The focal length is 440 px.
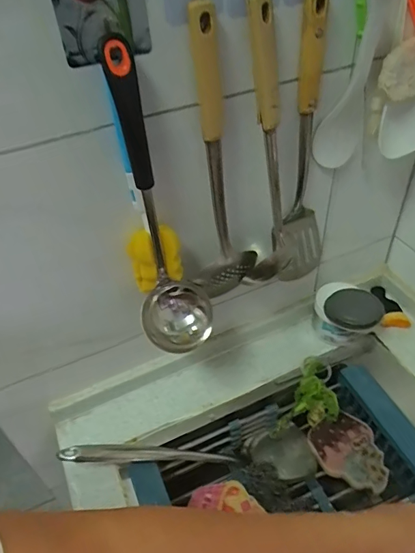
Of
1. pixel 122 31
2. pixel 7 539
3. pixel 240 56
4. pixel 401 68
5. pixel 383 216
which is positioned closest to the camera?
pixel 7 539

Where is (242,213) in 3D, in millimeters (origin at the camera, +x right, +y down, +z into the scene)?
(48, -86, 601)

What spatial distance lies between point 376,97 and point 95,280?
416mm

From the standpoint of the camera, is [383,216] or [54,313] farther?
[383,216]

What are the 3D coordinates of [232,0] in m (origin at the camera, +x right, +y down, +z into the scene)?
(0.023, -0.252, 0.404)

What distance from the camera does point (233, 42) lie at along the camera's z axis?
42.3 centimetres

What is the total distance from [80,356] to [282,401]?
0.307 m

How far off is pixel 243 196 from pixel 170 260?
13.8cm

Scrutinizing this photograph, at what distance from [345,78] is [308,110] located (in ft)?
0.217

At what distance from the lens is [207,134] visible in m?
0.446

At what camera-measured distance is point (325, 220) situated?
25.66 inches

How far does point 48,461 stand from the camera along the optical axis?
0.664 meters

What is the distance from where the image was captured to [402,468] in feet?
2.048

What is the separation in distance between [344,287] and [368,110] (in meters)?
0.272

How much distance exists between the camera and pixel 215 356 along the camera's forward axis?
2.344ft

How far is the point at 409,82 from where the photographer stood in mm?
505

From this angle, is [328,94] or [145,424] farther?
[145,424]

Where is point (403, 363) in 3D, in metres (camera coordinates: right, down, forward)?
(0.306, 0.136, 0.693)

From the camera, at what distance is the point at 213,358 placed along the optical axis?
2.341 feet

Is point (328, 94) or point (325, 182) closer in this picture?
point (328, 94)

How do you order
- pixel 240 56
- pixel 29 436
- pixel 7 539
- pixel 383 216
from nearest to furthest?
pixel 7 539
pixel 240 56
pixel 29 436
pixel 383 216

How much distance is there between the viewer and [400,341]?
2.379 ft

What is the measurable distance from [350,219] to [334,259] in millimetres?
78
